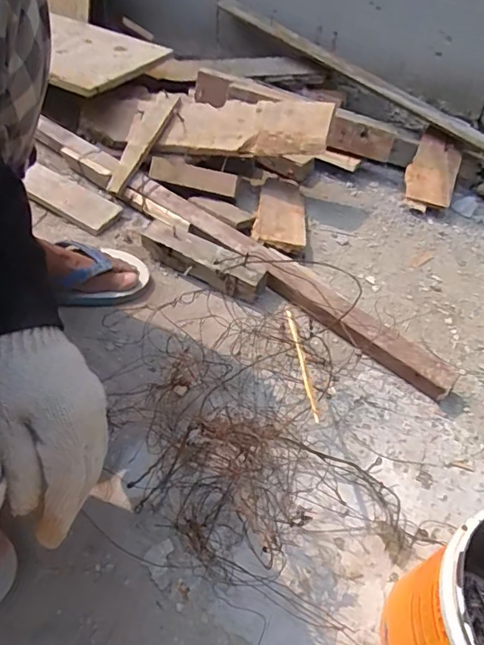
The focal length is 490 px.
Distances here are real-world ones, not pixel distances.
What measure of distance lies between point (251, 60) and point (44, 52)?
2.295 ft

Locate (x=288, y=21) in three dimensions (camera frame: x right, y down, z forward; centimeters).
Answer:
(10.3, -66.5, 109.3)

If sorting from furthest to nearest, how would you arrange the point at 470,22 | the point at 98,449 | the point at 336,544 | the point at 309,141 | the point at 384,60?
the point at 384,60 > the point at 470,22 > the point at 309,141 > the point at 336,544 > the point at 98,449

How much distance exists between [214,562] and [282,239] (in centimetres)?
48.9

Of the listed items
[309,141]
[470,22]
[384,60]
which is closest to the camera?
[309,141]

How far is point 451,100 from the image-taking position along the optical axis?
0.990 meters

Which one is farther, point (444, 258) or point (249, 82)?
point (249, 82)

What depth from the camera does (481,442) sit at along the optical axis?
59.4 centimetres

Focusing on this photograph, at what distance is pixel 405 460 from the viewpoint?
1.865 feet

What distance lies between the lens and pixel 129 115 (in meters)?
0.942

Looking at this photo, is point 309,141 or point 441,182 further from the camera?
point 441,182

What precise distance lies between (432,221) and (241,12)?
63.8 cm

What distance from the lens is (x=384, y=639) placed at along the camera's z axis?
43.1 cm

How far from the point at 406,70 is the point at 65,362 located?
98.7cm

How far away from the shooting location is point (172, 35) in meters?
1.230

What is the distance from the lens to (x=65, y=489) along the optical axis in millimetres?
301

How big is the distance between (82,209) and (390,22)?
70.8 centimetres

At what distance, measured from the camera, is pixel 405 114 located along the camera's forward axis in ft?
3.374

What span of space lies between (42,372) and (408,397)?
18.81 inches

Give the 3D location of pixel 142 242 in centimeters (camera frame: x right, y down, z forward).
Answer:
(-15.3, -12.4, 75.5)

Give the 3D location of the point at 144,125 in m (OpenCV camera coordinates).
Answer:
(-0.179, -0.360, 0.901)

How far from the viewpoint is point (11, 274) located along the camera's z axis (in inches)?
12.54

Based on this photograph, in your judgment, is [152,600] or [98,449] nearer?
[98,449]
